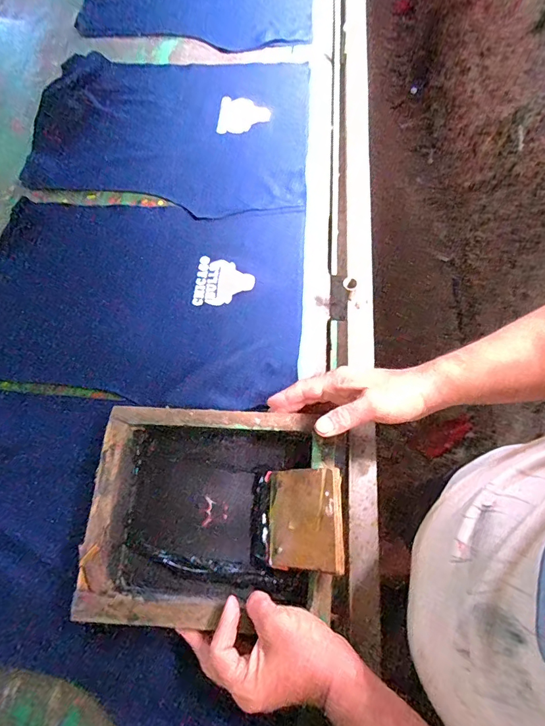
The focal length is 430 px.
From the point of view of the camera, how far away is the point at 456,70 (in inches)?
63.02

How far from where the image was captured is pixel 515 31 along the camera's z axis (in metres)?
1.144

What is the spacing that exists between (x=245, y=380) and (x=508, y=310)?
0.894m

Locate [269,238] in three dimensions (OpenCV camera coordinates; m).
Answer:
(-0.005, -0.190, 0.651)

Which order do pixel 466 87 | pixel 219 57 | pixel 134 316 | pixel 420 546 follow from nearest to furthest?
pixel 420 546 < pixel 134 316 < pixel 219 57 < pixel 466 87

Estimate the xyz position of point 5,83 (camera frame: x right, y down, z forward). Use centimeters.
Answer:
(-50.8, -53.2, 81.3)

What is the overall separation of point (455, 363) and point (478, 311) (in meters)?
0.994

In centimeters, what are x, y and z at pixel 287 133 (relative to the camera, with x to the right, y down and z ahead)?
(2.5, -39.4, 73.5)

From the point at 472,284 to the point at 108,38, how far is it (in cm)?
116.0

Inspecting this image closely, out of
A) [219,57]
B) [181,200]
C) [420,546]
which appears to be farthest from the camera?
[219,57]

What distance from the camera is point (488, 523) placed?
0.332 meters

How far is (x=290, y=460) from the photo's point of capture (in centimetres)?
53.2

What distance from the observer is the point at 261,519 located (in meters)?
0.501

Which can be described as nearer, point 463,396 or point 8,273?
point 463,396

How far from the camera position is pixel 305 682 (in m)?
0.369

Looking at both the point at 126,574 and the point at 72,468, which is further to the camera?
the point at 72,468

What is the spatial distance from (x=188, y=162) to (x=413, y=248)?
118.7 cm

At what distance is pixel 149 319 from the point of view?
2.024ft

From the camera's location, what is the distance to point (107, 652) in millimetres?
473

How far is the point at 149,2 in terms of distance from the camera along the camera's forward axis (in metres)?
0.861

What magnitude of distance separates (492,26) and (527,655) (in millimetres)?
1687

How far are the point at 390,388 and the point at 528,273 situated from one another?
0.863 metres

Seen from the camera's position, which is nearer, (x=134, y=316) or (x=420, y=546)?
(x=420, y=546)
